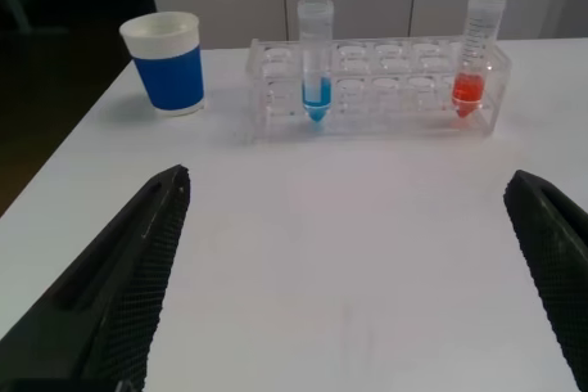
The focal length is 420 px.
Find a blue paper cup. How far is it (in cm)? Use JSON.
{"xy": [175, 70], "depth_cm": 42.2}
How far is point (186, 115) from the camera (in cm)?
46.0
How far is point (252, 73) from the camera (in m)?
0.38
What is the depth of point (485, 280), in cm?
27.8
